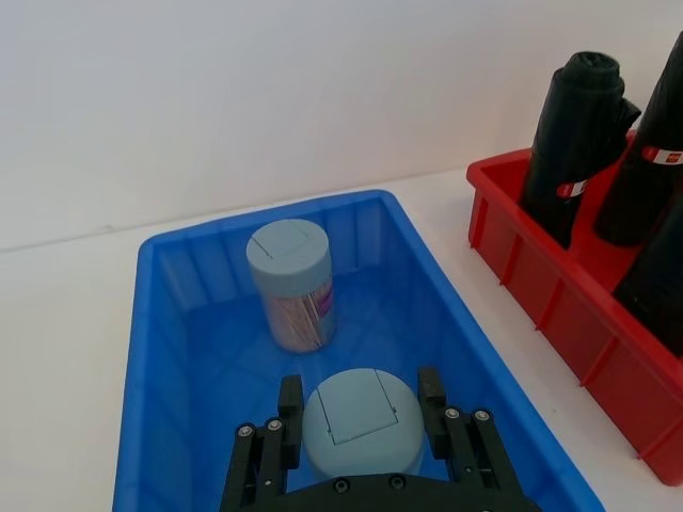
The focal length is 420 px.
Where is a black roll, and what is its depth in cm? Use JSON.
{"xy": [587, 120], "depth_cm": 23.0}
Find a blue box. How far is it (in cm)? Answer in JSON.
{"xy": [207, 367], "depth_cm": 27.5}
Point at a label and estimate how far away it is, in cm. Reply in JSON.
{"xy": [655, 155], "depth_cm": 28.7}
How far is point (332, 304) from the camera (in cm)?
27.0
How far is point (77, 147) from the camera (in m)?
0.333
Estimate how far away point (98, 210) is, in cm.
37.3
